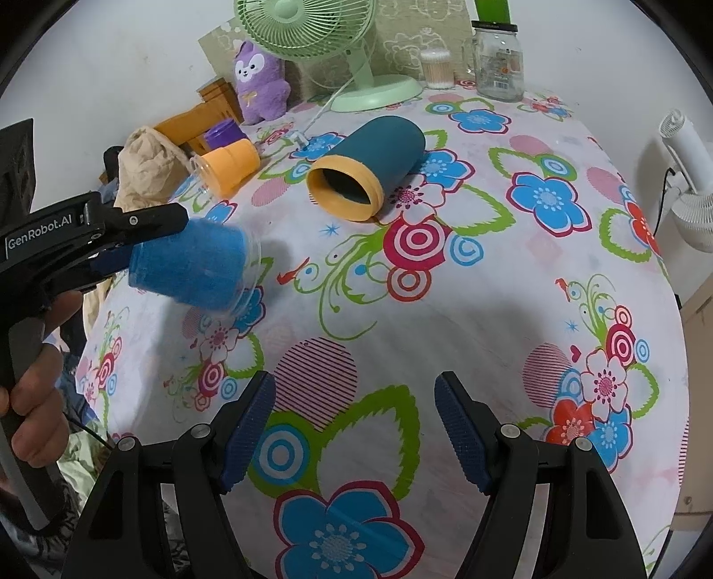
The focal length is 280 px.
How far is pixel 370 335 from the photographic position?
168 mm

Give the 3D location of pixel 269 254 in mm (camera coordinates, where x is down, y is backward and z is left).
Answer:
(-44, -233, 75)

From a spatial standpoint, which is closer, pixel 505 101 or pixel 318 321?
pixel 318 321

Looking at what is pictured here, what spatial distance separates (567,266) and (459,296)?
89 mm

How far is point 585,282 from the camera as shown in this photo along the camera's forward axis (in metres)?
0.14

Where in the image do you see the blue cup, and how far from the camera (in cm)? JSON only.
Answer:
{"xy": [191, 267], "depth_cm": 13.9}

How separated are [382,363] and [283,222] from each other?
0.559 ft

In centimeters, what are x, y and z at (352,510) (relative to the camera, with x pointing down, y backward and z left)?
(11.0, -11.8, 0.1)

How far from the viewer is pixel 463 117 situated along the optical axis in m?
0.28

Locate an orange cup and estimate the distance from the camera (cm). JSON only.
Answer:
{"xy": [230, 167], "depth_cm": 29.1}

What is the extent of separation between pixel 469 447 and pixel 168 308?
29.4 cm

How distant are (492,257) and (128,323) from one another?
1.302ft

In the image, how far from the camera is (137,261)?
117 mm

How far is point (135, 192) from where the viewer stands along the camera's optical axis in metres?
0.57

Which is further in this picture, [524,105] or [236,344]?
[524,105]

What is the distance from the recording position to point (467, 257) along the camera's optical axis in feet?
0.58

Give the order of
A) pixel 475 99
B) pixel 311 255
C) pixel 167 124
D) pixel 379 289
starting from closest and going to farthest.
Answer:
pixel 379 289
pixel 311 255
pixel 475 99
pixel 167 124

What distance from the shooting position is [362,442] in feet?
0.45

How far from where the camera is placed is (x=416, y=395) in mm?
142
